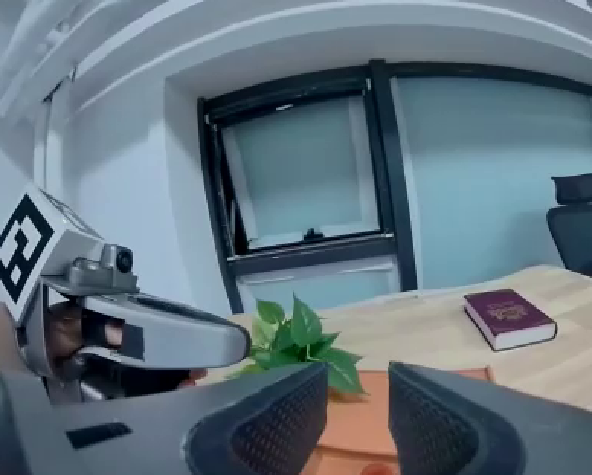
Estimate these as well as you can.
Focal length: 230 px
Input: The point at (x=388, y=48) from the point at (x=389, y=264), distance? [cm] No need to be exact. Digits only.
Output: 105
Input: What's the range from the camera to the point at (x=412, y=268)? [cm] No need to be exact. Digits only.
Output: 98
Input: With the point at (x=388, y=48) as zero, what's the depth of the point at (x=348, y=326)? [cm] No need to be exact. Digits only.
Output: -19
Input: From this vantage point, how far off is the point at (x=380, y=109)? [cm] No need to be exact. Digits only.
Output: 95
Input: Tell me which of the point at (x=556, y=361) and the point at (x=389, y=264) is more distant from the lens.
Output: point at (x=389, y=264)
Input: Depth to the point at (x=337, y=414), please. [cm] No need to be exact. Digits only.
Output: 26
